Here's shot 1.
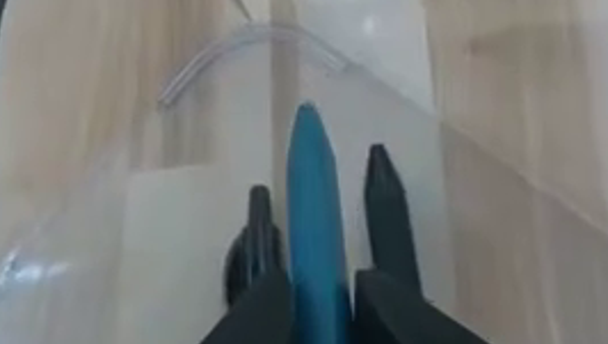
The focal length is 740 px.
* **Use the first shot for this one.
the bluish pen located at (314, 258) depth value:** 4 inches
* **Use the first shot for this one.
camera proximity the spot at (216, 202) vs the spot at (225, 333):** the spot at (225, 333)
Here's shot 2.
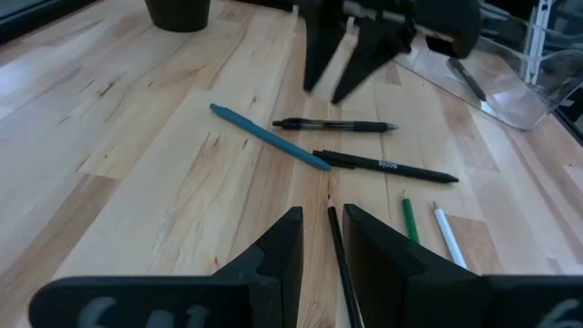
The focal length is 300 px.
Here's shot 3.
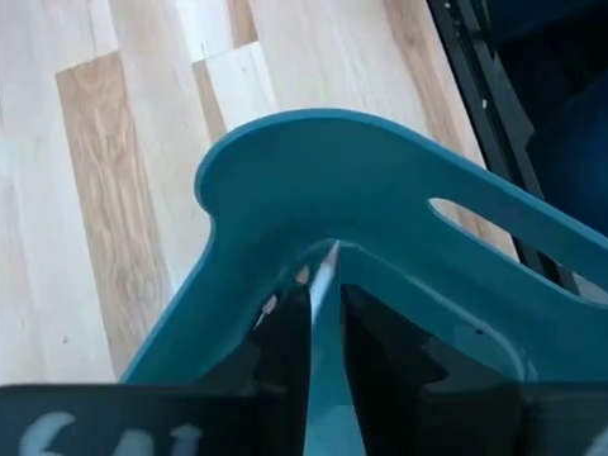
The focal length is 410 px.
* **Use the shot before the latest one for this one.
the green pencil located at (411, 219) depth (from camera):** 10 inches
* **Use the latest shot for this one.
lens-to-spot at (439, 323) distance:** 8 inches
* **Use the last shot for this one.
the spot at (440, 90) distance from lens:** 9 inches
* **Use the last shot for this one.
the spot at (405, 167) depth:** 5 inches
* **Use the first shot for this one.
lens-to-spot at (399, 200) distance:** 7 inches
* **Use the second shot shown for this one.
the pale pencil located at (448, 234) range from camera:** 9 inches
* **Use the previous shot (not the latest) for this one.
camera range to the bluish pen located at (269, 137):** 11 inches
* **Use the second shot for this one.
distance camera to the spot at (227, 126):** 12 inches
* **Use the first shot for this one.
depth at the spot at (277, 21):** 8 inches
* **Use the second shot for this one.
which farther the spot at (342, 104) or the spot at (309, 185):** the spot at (342, 104)
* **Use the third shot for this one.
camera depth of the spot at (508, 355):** 8 inches
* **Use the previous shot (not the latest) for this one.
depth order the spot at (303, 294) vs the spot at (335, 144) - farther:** the spot at (335, 144)
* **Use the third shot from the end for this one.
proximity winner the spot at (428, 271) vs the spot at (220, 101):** the spot at (428, 271)
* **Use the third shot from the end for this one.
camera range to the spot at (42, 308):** 8 inches
